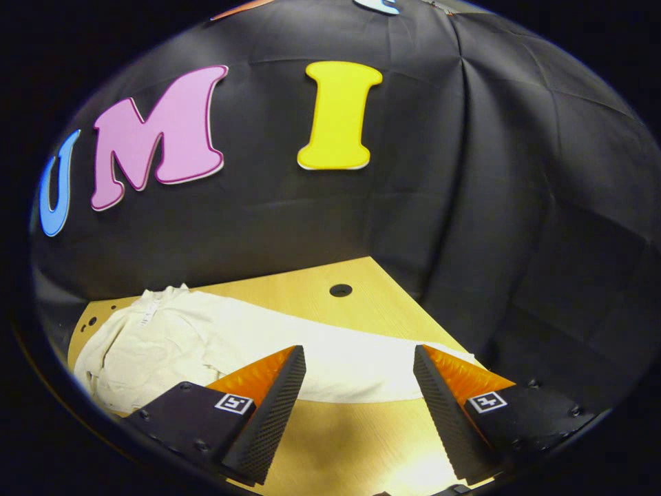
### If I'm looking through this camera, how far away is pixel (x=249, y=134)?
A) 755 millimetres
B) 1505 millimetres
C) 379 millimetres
C

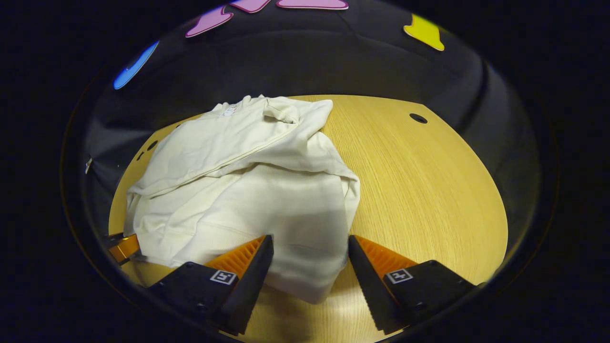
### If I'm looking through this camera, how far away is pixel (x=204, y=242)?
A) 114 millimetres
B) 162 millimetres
A

